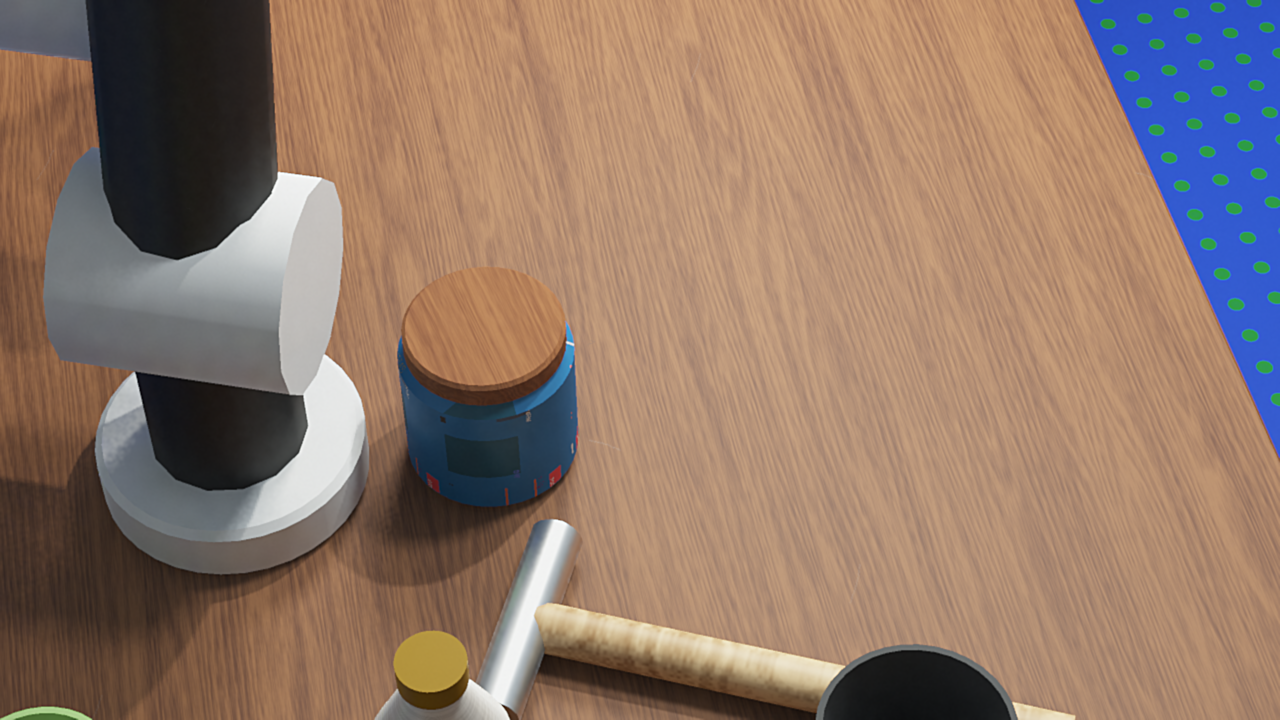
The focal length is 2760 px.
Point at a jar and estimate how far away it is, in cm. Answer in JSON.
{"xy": [488, 386], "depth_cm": 134.6}
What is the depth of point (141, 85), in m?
1.214
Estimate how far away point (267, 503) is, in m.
1.377
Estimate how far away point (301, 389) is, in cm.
131.7
